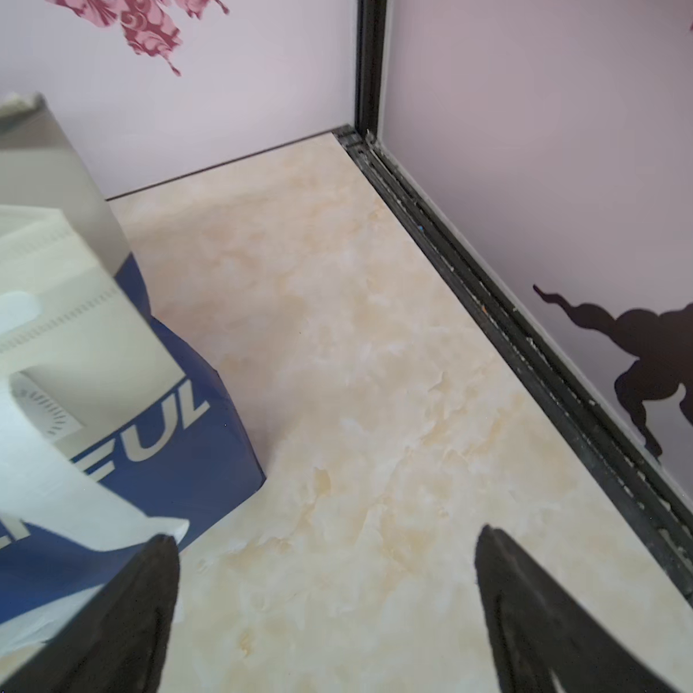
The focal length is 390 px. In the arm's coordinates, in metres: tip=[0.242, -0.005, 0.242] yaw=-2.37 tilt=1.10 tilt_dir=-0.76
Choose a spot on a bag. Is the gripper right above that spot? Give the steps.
Bag: pixel (11, 429)
Spot straight below the gripper: (347, 612)
Offset right in the image ≈ -0.118 m
Offset up in the image ≈ 0.041 m
Image right, in the arm's axes = (cos(yaw), sin(yaw)) = (cos(-2.37), sin(-2.37)) = (-0.717, -0.697)
Image up, in the arm's axes = (-sin(yaw), cos(yaw)) = (0.697, -0.717)
Move = offset right * image right + offset up * image up = -0.118 * (-0.717, -0.697) + 0.041 * (0.697, -0.717) = (0.113, 0.053) m
New position = tip + move = (0.242, -0.005) + (0.113, 0.053) = (0.355, 0.048) m
Distance to move = sqrt(0.113^2 + 0.053^2) = 0.125 m
Lined up (within 0.02 m)? 0.125 >= 0.02, so no
